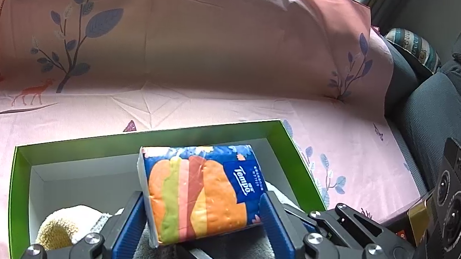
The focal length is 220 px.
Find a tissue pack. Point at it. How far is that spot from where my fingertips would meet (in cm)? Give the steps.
Where the fingertips would meet: at (206, 197), depth ~ 13.1 cm
Tissue pack: at (205, 191), depth ~ 10.8 cm
Forward = object depth - fingertip depth = 10.8 - 13.1 = -2.3 cm
Right of the fingertips ~ -0.1 cm
Down from the fingertips ~ -0.9 cm
Distance = sqrt(forward**2 + right**2 + down**2) = sqrt((-2.3)**2 + (-0.1)**2 + (-0.9)**2) = 2.5 cm
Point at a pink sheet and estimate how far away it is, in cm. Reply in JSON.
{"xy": [171, 34], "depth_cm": 30.9}
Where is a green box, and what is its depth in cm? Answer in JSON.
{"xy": [75, 172], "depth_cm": 18.6}
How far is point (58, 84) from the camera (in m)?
0.26
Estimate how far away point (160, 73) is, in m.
0.34
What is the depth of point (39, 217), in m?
0.15
